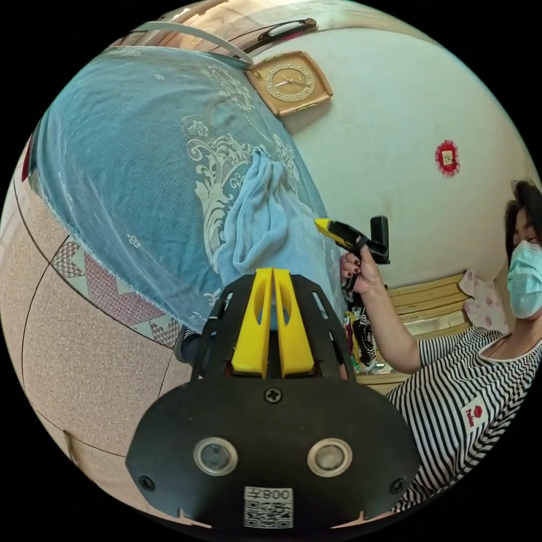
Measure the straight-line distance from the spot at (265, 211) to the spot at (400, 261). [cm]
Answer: 205.1 cm
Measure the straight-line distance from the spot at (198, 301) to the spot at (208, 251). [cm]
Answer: 12.5 cm
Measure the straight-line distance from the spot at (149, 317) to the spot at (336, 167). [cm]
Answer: 157.6 cm
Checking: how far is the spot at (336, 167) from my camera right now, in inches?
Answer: 39.8 in
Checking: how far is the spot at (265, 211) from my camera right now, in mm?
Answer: 330 mm
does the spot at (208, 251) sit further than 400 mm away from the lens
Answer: No
